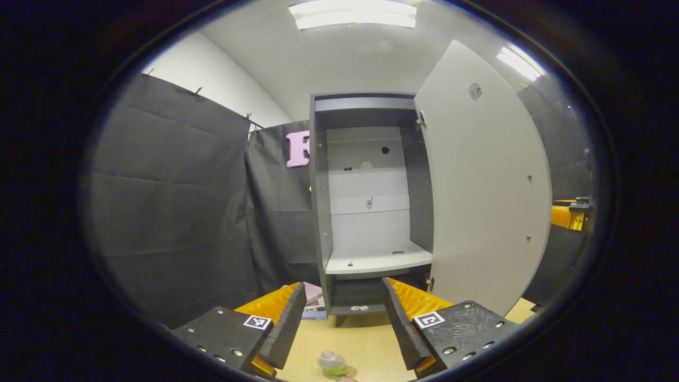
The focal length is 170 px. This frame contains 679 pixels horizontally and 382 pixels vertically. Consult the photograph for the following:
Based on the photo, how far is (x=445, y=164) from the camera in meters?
0.41

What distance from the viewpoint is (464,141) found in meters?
0.30

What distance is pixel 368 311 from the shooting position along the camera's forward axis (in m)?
0.47

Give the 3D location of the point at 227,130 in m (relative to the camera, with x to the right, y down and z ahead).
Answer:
(-0.860, -0.556, 1.032)

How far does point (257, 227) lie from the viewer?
1.12 meters

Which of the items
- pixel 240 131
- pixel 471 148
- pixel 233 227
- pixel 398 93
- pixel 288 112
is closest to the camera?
pixel 471 148

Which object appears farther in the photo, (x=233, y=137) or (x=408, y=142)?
(x=233, y=137)

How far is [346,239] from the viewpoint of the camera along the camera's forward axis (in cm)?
79.4

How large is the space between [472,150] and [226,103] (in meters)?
1.99

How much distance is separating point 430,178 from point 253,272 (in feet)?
4.28

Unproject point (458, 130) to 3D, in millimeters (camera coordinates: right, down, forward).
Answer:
(296, -176, 315)

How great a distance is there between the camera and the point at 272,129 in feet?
4.34

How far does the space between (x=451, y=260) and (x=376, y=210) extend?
1.533ft

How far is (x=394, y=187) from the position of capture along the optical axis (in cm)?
79.7

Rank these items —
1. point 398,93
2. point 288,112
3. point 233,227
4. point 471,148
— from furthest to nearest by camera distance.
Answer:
point 288,112, point 233,227, point 398,93, point 471,148

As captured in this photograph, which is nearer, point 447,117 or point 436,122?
point 447,117

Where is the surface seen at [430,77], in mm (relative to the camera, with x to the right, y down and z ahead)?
(291, -413, 351)

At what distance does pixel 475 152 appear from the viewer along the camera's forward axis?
268 millimetres

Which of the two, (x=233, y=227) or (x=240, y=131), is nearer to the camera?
(x=233, y=227)

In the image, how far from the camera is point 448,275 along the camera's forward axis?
36.0 centimetres

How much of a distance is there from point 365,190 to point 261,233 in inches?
32.73

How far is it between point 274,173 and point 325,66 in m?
1.77

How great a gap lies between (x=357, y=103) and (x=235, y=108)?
1.63m
